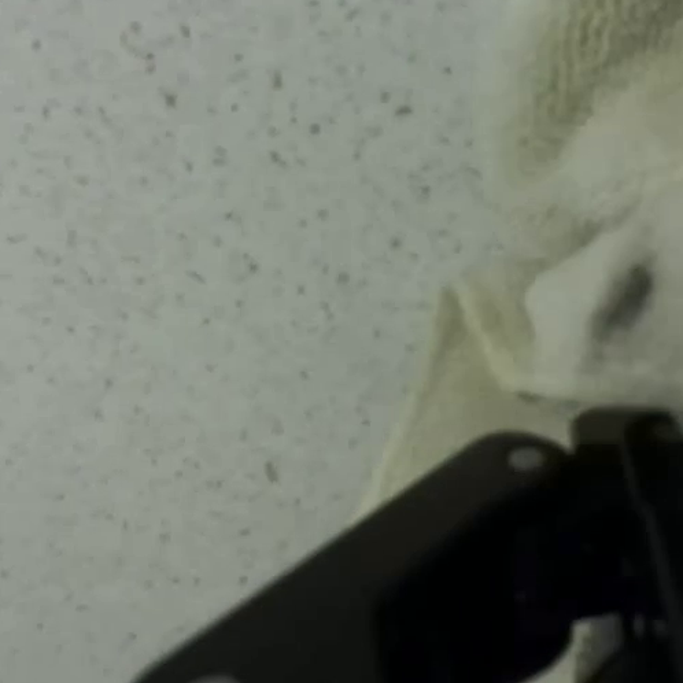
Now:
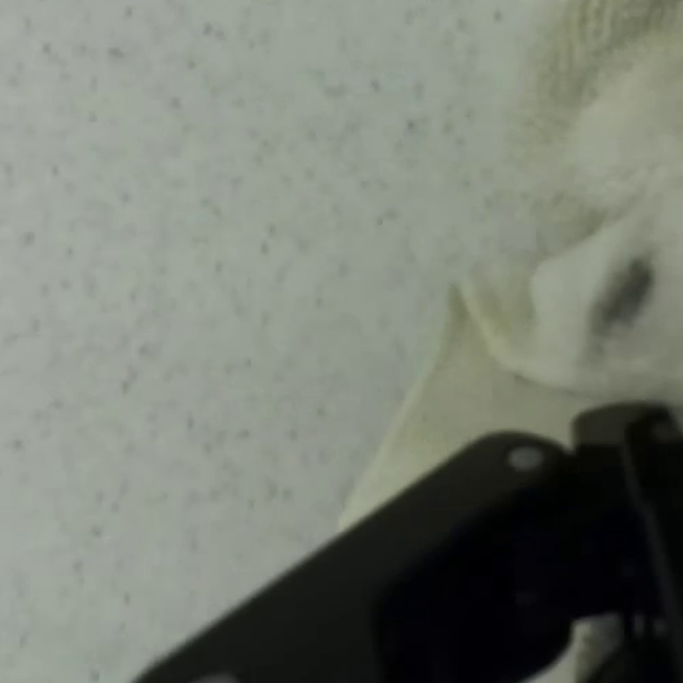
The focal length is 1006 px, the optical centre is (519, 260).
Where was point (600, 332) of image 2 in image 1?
moved
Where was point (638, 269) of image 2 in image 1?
moved
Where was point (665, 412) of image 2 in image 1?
moved
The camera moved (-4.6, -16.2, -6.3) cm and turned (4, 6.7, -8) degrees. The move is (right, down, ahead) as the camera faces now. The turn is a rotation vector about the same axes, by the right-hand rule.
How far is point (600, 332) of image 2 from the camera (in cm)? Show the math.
In image 1: it moved, so can't triangulate
Depth ~ 14.2 cm
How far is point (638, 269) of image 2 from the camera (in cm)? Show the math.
In image 1: it moved, so can't triangulate
Depth ~ 13.8 cm
